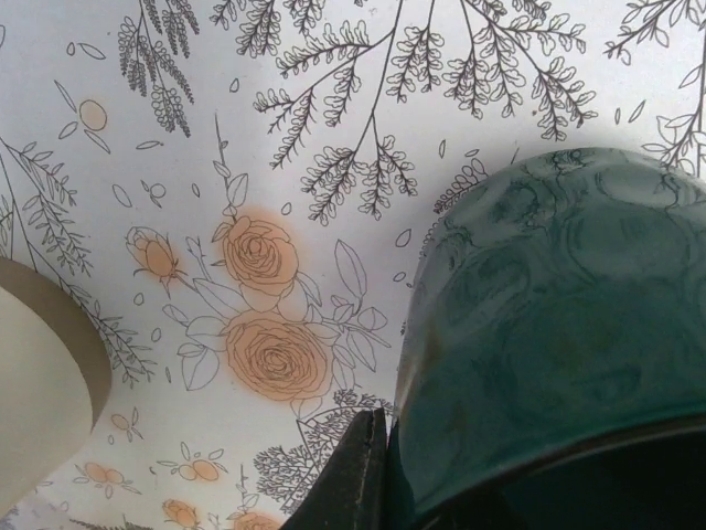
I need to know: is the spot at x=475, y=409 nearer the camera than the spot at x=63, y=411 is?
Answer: Yes
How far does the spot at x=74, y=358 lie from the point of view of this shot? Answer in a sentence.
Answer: The spot at x=74, y=358 has a depth from the camera of 17.8 cm.
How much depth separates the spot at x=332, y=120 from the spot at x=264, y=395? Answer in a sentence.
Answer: Depth-wise, the spot at x=264, y=395 exceeds the spot at x=332, y=120 by 5.4 cm.
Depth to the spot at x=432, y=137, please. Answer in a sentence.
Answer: The range from the camera to the spot at x=432, y=137 is 12.8 cm.
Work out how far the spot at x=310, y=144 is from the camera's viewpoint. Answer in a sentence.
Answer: The picture puts the spot at x=310, y=144 at a depth of 13.8 cm.
